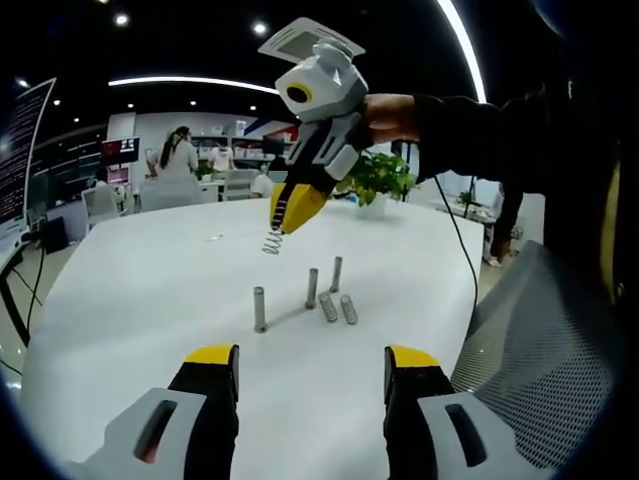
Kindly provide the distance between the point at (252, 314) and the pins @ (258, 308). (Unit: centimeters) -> 5.3 centimeters
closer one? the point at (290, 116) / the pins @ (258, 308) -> the pins @ (258, 308)
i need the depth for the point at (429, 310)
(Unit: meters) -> 0.302 meters
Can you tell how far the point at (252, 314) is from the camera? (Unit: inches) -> 10.4 inches
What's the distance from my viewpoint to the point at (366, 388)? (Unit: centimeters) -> 16.8 centimeters
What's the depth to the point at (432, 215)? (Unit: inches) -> 54.0 inches
